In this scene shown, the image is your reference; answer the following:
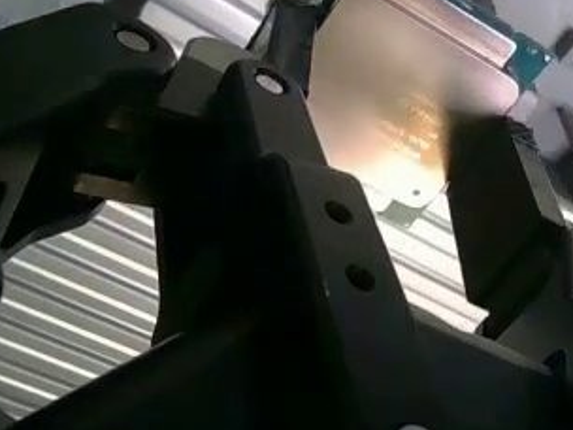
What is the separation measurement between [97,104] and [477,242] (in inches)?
2.88

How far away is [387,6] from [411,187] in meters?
0.041

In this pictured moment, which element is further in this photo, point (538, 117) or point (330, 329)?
point (538, 117)

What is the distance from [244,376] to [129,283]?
46.6 cm

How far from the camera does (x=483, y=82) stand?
134 mm

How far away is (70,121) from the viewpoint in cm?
9.1

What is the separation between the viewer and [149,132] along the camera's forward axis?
0.332ft

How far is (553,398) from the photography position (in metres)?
0.087

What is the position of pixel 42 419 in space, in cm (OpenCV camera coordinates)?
(-2.0, 1.6, 6.6)

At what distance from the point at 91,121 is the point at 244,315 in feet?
0.106

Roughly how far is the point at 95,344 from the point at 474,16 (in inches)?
19.11

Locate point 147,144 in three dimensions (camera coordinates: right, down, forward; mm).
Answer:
(-18, -10, 102)

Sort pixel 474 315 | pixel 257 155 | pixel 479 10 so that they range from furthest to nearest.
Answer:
pixel 474 315 > pixel 479 10 > pixel 257 155

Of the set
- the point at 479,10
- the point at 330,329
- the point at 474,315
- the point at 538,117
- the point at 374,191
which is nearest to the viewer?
the point at 330,329

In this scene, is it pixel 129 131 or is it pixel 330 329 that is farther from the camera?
pixel 129 131

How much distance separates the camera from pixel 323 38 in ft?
0.449

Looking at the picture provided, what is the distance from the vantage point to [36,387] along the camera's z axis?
1.986 ft

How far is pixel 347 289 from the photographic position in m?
0.077

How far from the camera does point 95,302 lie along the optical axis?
21.37 inches

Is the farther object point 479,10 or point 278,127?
point 479,10

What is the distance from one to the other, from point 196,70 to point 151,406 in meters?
0.056

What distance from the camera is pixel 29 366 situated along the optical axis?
0.590 meters

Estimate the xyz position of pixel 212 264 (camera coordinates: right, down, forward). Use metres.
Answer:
(-0.009, 0.006, 0.095)
